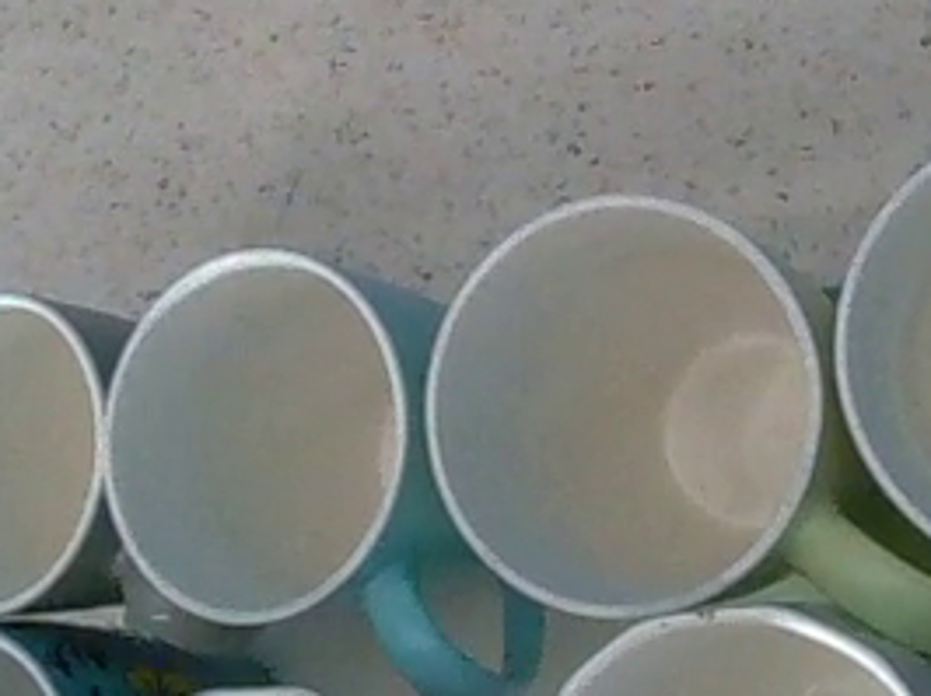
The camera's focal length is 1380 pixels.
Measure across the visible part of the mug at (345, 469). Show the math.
Physical size ≈ 7.3 cm
Edge pixels: (291, 614), (410, 296)
Size in the image = sqrt((410 - 291)^2 + (614 - 296)^2) = 340 px
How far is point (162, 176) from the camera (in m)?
0.469
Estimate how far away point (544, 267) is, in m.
0.282
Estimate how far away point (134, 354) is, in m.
0.320
